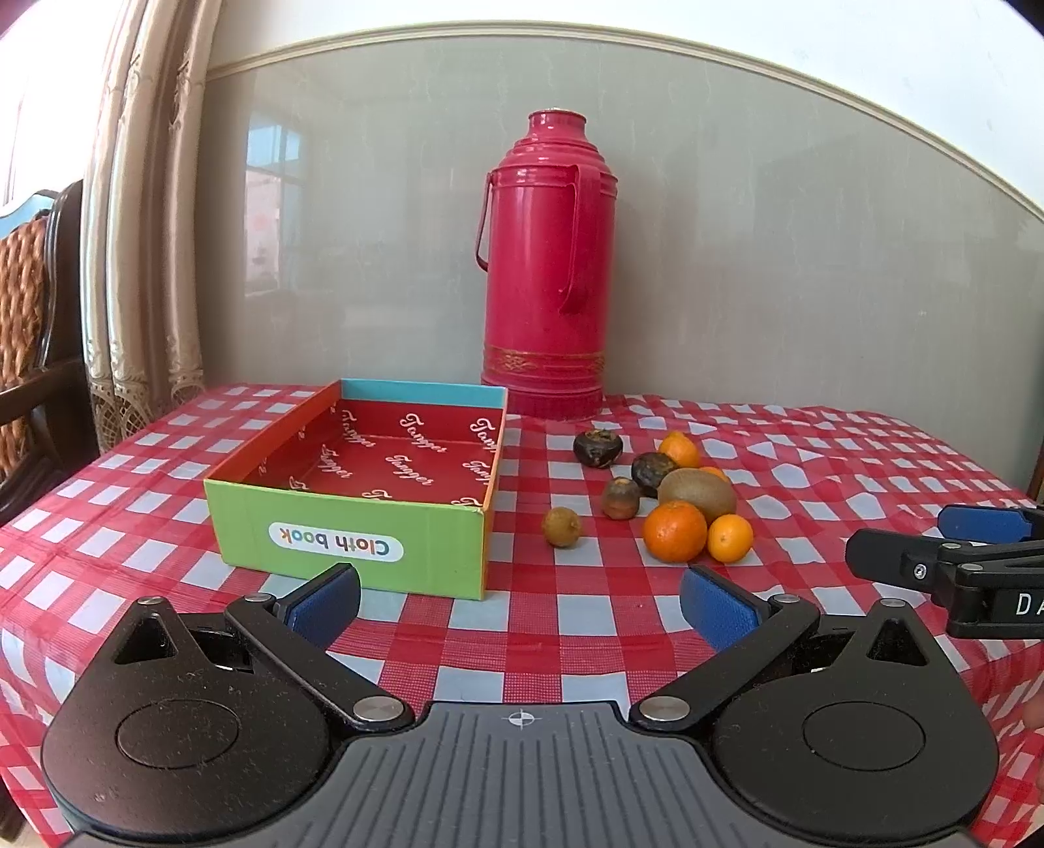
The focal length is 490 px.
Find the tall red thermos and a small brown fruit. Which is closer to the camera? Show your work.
Tall red thermos: at (547, 261), depth ≈ 48.2 cm
Small brown fruit: at (561, 527), depth ≈ 30.3 cm
Compare the depths: 30.3 < 48.2
Closer to the camera: small brown fruit
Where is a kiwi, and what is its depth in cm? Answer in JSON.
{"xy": [697, 493], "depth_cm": 31.3}
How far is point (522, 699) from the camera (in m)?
0.194
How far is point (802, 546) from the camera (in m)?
0.314
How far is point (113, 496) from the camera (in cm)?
30.7
